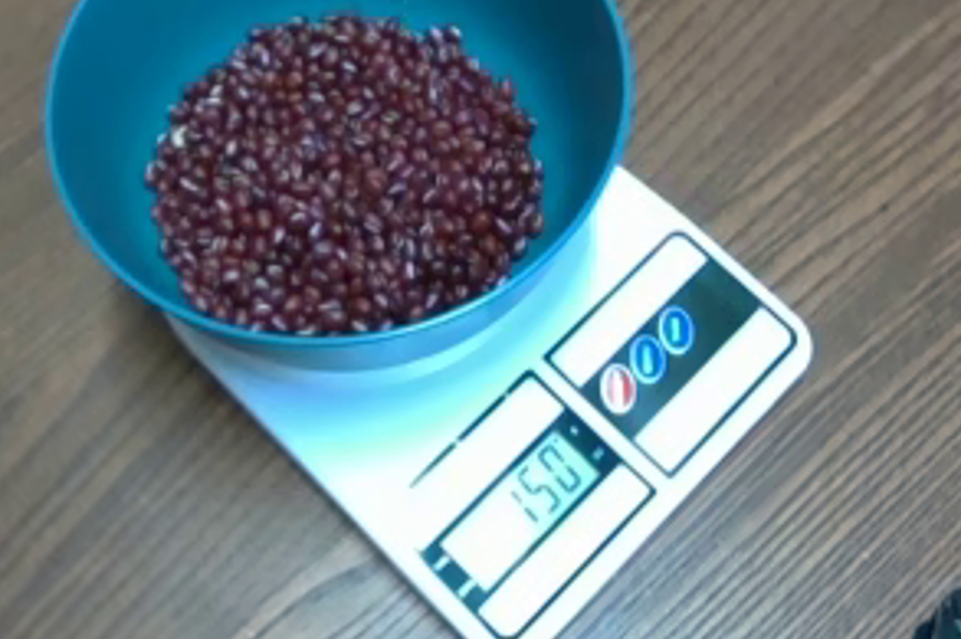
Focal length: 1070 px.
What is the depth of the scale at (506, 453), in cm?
36.5
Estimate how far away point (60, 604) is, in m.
0.343
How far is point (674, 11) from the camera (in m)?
0.431
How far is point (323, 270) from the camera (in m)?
0.325
